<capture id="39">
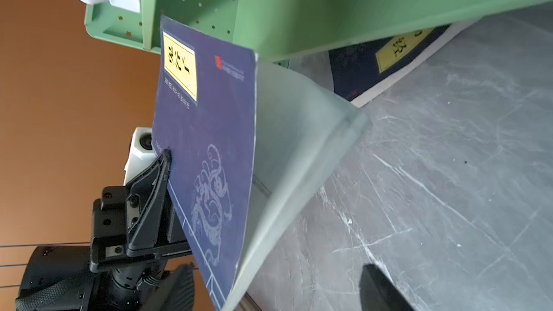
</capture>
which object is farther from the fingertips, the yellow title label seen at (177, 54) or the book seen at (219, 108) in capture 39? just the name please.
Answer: The yellow title label
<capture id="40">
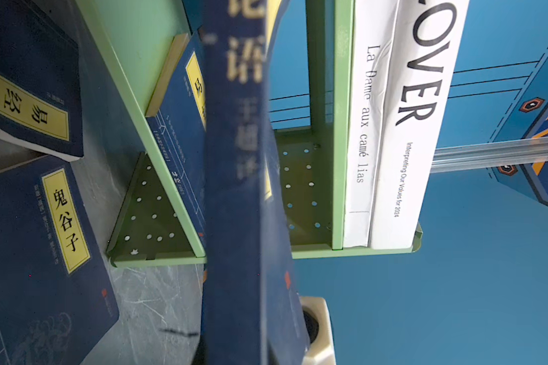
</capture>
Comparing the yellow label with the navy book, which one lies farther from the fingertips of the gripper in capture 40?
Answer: The yellow label
